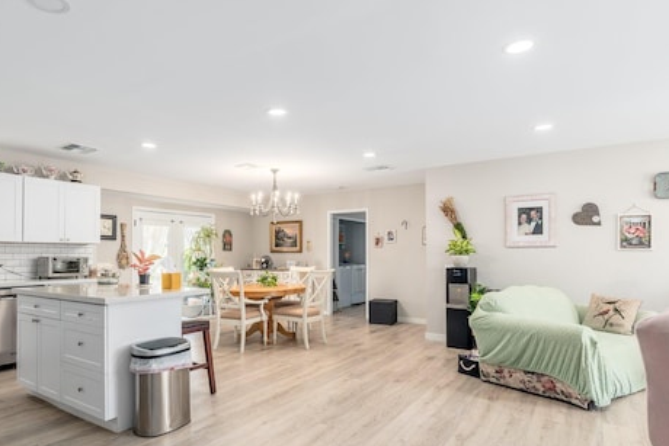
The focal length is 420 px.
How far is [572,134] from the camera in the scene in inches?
178

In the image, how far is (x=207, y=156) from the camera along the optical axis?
498 cm

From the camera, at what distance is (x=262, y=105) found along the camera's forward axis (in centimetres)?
341

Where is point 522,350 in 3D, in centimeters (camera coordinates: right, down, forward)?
(157, 109, 365)

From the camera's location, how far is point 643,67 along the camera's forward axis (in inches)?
118

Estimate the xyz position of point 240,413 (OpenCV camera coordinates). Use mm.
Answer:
(-708, 1429, 2985)

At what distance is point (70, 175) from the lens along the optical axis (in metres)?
4.96

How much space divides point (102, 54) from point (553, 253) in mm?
5011

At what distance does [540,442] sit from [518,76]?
7.91ft

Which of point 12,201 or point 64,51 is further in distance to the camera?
point 12,201

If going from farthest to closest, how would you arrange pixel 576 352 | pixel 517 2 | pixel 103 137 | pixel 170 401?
pixel 103 137 > pixel 576 352 > pixel 170 401 > pixel 517 2

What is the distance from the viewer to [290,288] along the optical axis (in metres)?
5.37

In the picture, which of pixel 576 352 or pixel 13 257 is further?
pixel 13 257

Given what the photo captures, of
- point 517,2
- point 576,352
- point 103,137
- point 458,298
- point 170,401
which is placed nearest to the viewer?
point 517,2

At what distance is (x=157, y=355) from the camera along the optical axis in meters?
2.55

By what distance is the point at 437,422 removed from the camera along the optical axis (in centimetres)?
298

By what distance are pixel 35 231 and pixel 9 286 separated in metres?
0.72

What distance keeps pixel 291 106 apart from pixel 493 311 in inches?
103

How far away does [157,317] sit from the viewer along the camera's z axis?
9.44ft

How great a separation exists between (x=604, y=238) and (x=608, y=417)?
7.84 feet

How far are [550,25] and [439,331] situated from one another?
4.18 metres

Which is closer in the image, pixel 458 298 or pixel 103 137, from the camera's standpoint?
pixel 103 137

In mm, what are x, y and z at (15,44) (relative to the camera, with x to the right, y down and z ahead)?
(-1849, -1033, 2305)
